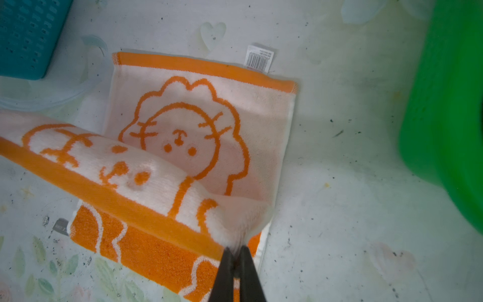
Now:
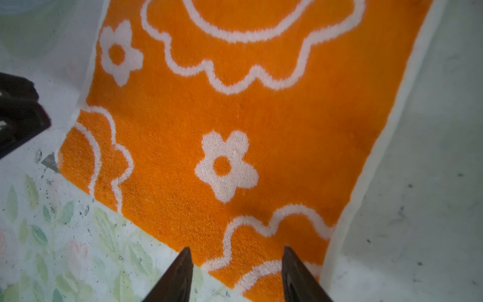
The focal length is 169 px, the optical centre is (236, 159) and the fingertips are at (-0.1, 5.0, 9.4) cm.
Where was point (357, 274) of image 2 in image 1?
[272, 282]
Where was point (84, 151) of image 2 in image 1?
[90, 221]
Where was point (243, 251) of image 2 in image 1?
[204, 279]
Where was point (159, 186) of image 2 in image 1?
[147, 240]
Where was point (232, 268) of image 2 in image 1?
[197, 291]
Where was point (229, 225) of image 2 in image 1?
[195, 262]
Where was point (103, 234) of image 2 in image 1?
[103, 278]
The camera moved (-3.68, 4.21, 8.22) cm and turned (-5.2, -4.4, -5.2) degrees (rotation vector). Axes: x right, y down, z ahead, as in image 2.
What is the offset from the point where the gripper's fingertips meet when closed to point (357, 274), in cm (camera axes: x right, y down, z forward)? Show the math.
Match in image 1: (272, 282)
Lens distortion: small
Without the rotation = (272, 282) rotated by (5.2, 4.4, 5.2) degrees = (273, 265)
Shift in x = 273 − 357 = -84 px
Pixels from centre = 273 − 236 = 37 px
Depth = (focal length × move right − pixels from centre × move ahead) / shift = (169 × (-3.68) − 37 × 8.22) / (-84) = (-621.92 − 304.14) / (-84) = -926.06 / (-84) = 11.0 cm
Right of the camera ≈ 7.9 cm
Down from the camera ≈ 7.0 cm
Offset = (right, down, depth) − fingertips = (7.9, 7.0, 11.0) − (-0.1, 5.0, 9.4) = (8.0, 2.0, 1.6) cm
If I closed now, would that point be between the fingertips? no
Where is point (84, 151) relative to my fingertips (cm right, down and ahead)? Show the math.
Match in image 1: (90, 221)
Lens distortion: small, but non-square pixels can throw off triangulation
Estimated depth ≈ 16.8 cm
Right of the camera = (x − centre x) × depth / focal length = (84 − 236) × 16.8 / 169 = -15.1 cm
Down from the camera = (y − centre y) × depth / focal length = (151 − 159) × 16.8 / 169 = -0.8 cm
Offset = (right, down, depth) − fingertips = (-15.1, -0.8, 16.8) − (-0.1, 5.0, 9.4) = (-15.0, -5.8, 7.4) cm
If I closed now, would that point be between the fingertips? no
